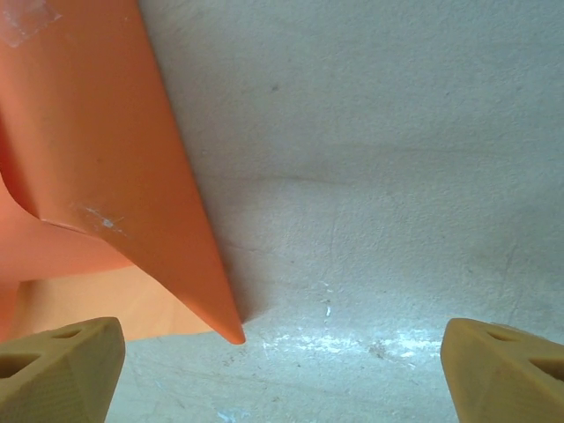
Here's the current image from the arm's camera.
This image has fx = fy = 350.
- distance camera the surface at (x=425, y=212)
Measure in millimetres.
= 118
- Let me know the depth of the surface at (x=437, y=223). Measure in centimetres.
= 11.7
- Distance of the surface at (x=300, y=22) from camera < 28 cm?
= yes
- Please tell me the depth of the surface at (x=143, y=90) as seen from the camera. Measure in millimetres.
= 135
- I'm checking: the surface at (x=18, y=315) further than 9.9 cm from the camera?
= yes
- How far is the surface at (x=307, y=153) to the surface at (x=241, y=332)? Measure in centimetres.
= 8.0
